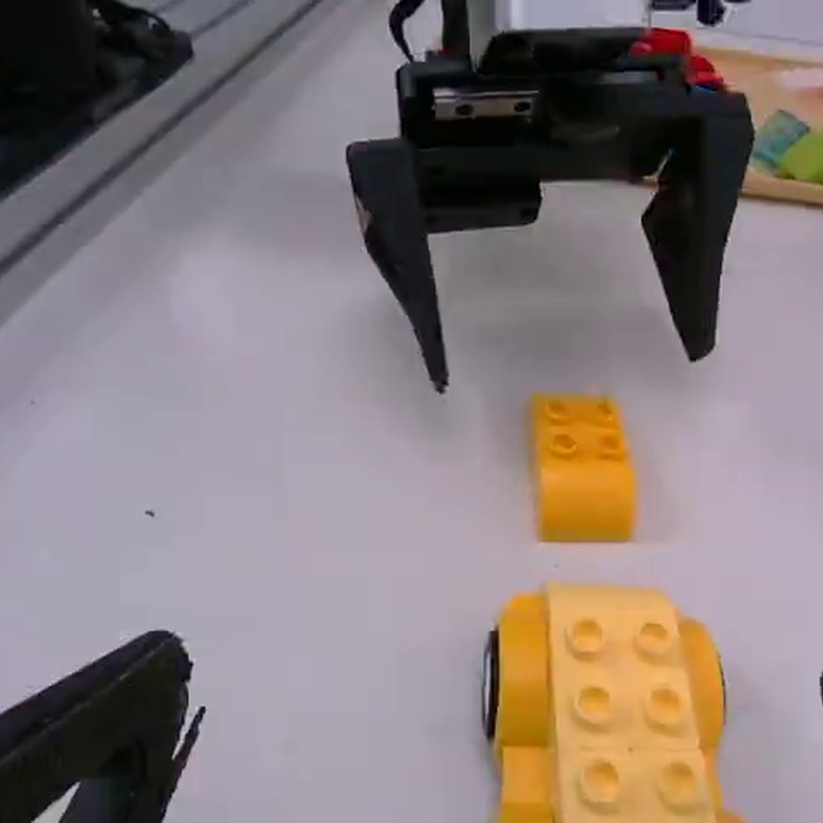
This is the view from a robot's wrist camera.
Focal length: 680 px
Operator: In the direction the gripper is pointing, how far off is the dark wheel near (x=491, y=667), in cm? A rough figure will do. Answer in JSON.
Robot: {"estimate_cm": 6}
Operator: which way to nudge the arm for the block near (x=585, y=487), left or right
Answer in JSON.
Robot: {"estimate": "right"}
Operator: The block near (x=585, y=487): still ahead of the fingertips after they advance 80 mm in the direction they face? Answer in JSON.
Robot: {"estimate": true}
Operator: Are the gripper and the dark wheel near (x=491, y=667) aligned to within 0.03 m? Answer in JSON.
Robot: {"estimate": false}
